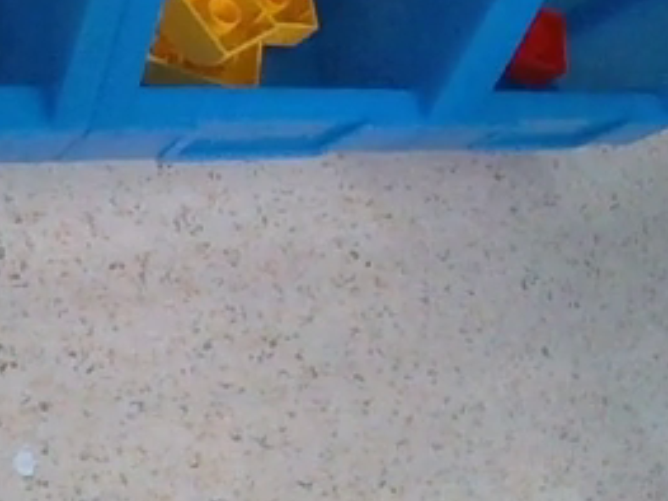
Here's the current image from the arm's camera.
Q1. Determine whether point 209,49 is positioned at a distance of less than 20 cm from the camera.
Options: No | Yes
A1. No

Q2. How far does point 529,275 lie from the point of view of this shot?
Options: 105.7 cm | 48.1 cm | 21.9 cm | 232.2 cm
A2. 48.1 cm

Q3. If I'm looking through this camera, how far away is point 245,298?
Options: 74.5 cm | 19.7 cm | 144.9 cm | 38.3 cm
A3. 38.3 cm

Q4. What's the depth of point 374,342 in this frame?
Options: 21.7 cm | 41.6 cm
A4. 41.6 cm

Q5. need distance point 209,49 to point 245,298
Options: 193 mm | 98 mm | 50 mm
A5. 98 mm

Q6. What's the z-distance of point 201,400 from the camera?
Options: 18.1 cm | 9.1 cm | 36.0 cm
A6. 36.0 cm

